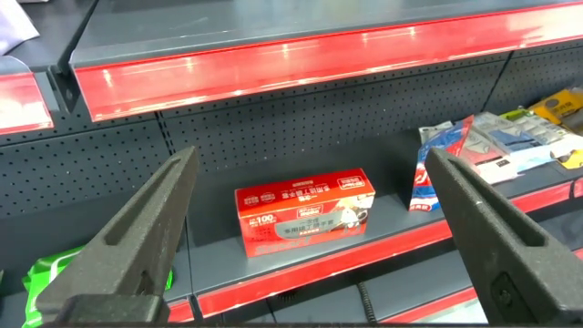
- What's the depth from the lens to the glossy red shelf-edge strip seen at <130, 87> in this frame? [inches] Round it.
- 9 inches
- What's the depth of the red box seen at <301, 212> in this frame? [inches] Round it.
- 20 inches
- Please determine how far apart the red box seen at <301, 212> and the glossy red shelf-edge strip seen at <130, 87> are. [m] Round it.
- 0.34 meters
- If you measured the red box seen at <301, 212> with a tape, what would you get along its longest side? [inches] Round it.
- 9 inches
